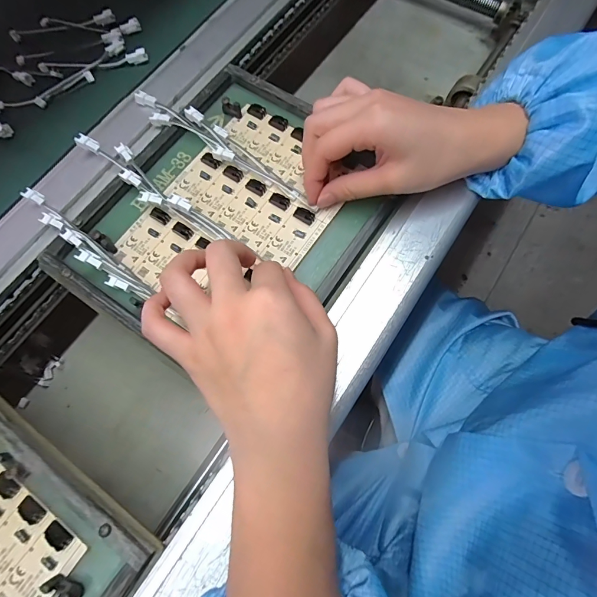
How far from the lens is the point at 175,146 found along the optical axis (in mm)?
319

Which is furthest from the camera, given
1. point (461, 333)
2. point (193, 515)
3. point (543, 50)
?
point (461, 333)

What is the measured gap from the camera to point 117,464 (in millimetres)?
335

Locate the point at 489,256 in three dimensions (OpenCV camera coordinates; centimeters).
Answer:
(53.9, -11.9, 103.5)

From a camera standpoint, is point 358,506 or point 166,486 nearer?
point 166,486

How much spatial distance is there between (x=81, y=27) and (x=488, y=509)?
549 millimetres

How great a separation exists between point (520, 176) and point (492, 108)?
0.189 feet

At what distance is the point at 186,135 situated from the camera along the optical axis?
1.048 feet

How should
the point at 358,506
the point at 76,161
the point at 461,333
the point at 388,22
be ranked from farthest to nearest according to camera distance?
the point at 388,22
the point at 461,333
the point at 358,506
the point at 76,161

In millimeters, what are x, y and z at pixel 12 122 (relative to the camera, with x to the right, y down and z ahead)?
(-254, -156, 326)

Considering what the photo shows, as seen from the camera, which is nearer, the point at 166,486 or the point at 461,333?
the point at 166,486

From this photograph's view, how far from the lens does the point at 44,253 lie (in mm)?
279

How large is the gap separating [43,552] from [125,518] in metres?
0.050

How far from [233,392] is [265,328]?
0.120 ft

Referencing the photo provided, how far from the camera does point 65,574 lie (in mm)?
218

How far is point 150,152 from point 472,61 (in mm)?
428

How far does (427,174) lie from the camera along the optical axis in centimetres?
25.5

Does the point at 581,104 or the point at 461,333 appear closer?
the point at 581,104

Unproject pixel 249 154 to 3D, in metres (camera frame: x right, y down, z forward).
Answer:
(-0.042, -0.124, 0.316)

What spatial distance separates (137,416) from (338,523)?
23.1 cm

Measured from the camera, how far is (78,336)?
0.375 meters

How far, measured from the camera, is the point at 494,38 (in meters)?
0.481

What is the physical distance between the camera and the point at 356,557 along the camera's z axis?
23.2 centimetres
